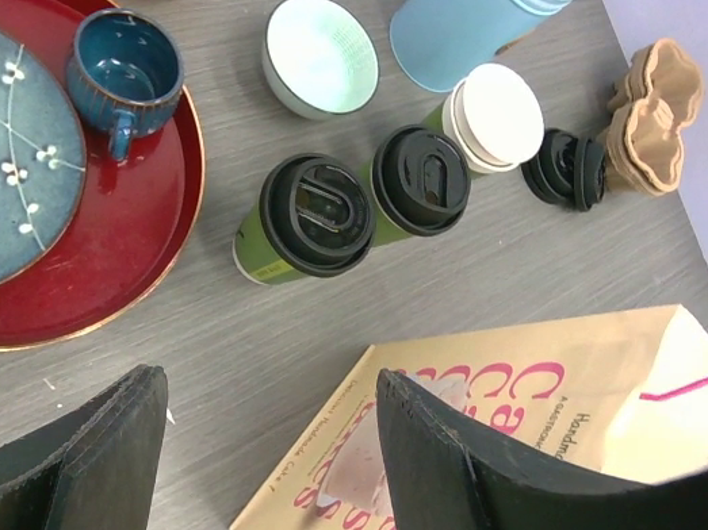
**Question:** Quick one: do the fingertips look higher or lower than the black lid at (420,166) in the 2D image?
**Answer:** lower

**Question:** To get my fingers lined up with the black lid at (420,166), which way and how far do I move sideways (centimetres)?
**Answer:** 11.1 centimetres right

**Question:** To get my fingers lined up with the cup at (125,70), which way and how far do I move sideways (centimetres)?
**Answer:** 12.1 centimetres left

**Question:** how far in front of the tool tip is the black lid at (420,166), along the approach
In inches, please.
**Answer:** 10.2 inches

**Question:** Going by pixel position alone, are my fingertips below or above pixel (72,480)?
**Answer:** above

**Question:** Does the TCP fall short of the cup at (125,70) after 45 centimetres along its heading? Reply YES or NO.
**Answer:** NO

